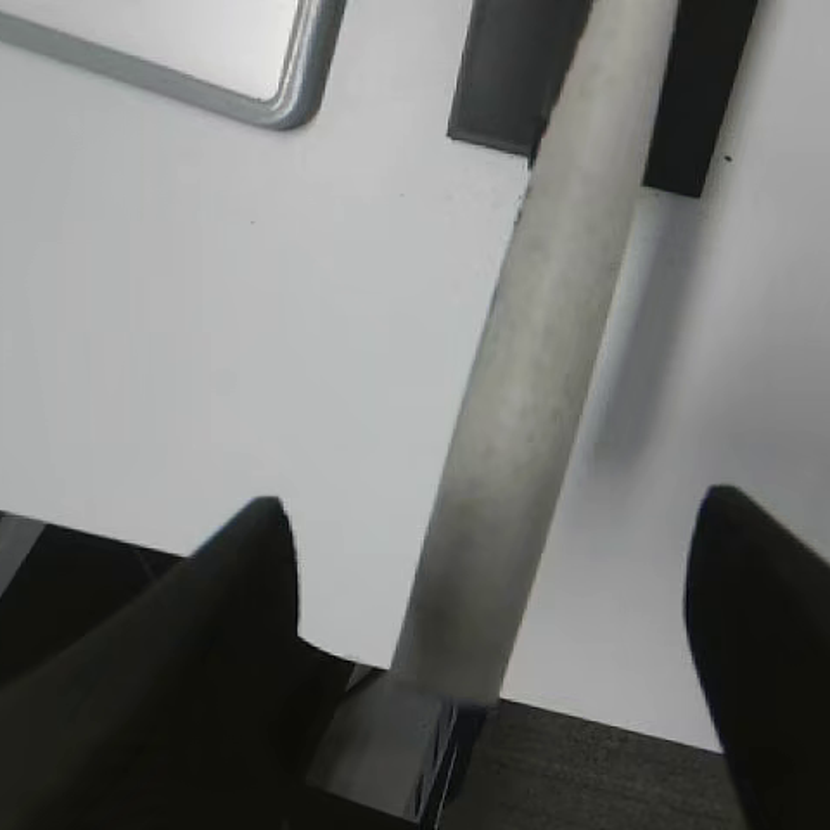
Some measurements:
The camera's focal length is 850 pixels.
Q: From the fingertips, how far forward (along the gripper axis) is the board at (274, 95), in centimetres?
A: 16.7
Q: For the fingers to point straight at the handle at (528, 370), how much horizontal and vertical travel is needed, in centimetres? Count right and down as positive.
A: [+0.5, -2.5]
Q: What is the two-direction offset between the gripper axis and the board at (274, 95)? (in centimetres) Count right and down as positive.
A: [-6.2, -4.6]
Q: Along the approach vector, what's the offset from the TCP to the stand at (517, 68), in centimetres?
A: 16.4
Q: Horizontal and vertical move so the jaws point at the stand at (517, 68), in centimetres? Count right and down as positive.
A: [+1.0, -5.4]
